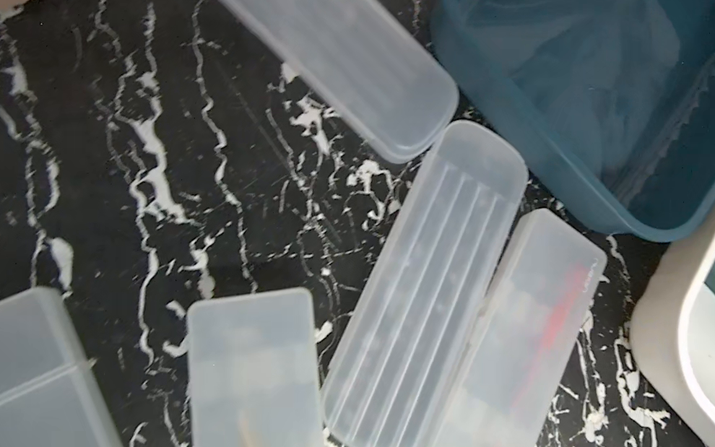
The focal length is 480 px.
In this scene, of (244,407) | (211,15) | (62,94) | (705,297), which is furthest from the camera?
(705,297)

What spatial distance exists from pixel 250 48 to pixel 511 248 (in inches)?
8.71

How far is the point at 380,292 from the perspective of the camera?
322 millimetres

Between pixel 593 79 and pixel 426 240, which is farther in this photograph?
pixel 593 79

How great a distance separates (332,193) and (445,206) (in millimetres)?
78

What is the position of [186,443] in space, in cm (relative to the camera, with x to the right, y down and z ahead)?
(-9.3, 11.6, 30.0)

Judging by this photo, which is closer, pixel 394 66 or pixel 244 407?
pixel 244 407

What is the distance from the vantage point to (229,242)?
1.044 ft

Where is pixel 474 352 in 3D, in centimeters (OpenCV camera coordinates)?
(8.0, 8.1, 32.1)

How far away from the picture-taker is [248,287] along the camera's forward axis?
317 millimetres

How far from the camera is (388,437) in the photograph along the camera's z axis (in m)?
0.30

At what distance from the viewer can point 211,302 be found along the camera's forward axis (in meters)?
0.29

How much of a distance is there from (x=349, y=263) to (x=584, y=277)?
0.17 m

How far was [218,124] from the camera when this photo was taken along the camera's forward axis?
32.6 centimetres

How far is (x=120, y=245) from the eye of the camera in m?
0.31

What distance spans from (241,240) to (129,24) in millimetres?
143

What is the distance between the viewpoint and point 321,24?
331 mm

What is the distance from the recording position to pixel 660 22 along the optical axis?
40.5 centimetres

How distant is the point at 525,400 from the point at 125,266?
0.850 ft

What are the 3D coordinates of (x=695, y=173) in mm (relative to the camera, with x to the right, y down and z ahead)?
(256, -35, 329)

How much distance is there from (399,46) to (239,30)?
10.7 cm

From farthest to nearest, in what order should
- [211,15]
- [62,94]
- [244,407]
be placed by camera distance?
[211,15] > [62,94] > [244,407]

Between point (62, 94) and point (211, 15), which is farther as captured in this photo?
point (211, 15)
